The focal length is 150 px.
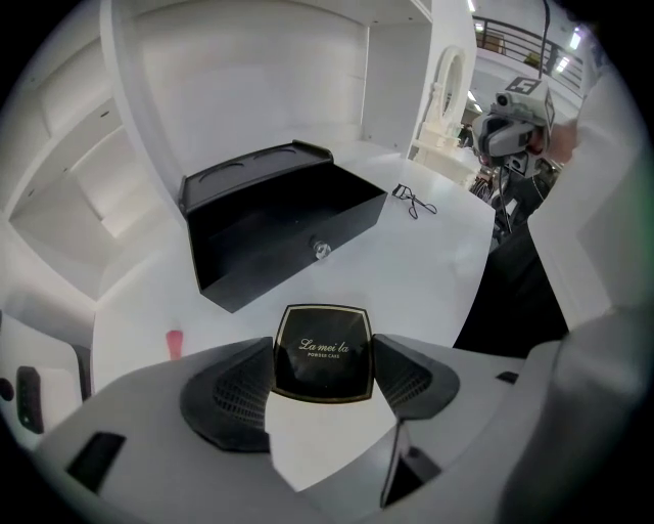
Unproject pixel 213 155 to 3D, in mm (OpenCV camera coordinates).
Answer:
(-301, -287, 307)

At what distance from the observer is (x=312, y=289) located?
170mm

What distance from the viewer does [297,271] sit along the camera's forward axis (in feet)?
0.590

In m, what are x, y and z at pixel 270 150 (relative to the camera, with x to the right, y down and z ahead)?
(-0.114, -0.228, 0.265)

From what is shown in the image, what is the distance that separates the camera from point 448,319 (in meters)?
0.148

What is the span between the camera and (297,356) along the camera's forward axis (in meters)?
0.087

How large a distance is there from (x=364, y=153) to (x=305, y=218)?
0.383m

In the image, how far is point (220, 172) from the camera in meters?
0.212

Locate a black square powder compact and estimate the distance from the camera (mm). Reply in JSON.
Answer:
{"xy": [322, 351], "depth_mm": 89}

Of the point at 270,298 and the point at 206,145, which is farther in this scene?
the point at 206,145

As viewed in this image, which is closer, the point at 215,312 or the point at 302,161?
the point at 215,312

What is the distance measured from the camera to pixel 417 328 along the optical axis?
14.4 cm

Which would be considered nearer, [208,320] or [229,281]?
[229,281]

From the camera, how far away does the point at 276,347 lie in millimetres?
90

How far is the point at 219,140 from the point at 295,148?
0.785ft

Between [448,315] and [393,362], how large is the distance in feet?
0.466

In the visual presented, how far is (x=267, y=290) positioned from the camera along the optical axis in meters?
0.163

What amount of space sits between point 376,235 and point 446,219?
0.178 m
